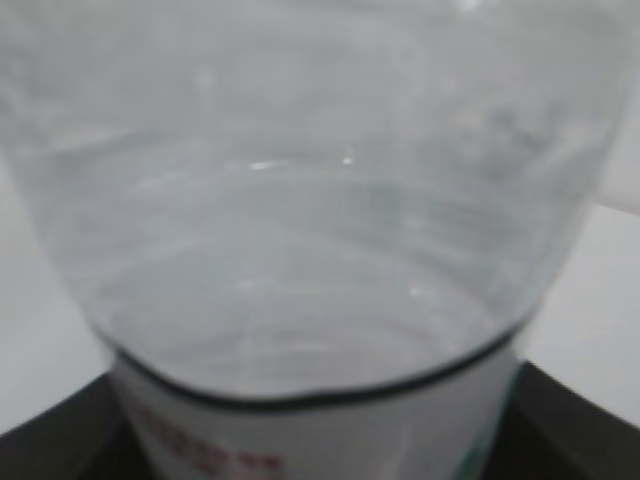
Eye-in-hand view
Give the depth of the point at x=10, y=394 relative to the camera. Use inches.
That's 9.5in.
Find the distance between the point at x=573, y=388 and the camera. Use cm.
26.0cm from the camera.
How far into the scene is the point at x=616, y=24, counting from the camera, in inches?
Around 13.8in.
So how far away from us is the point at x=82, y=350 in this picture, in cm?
Roughly 26.5cm.
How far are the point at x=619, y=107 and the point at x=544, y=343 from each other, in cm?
roughly 20.3cm
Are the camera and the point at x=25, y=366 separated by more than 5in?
yes
